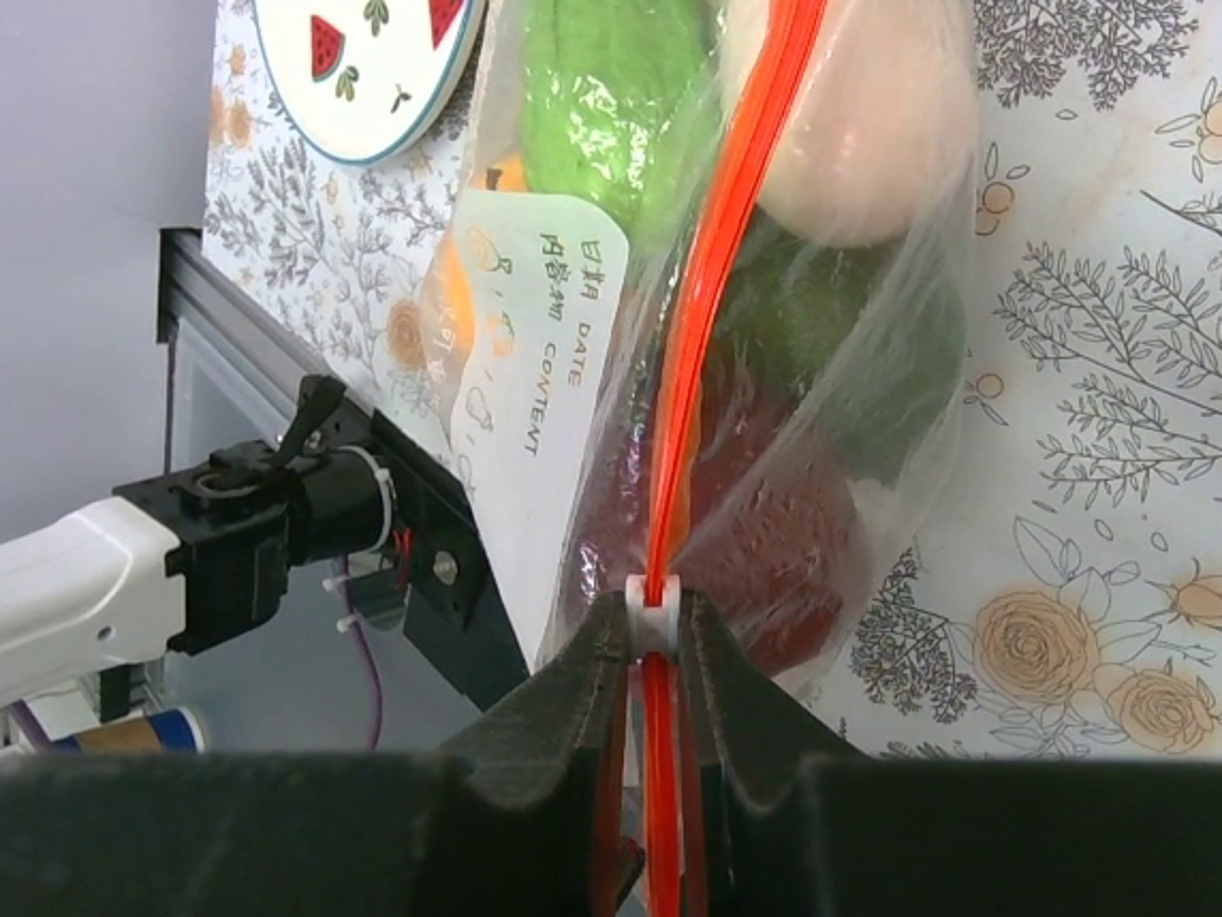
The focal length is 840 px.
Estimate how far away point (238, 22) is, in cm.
53.0
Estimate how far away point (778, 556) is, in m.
0.174
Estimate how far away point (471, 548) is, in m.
0.464
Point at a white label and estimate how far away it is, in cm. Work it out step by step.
Pixel: (545, 257)
Endpoints: (539, 195), (539, 648)
Apparent size = 648 − 195 = 453 px
True size ≈ 9.0 cm
Distance from the camera = focal length × true size ÷ apparent size = 840 × 9.0 ÷ 453 = 16.7 cm
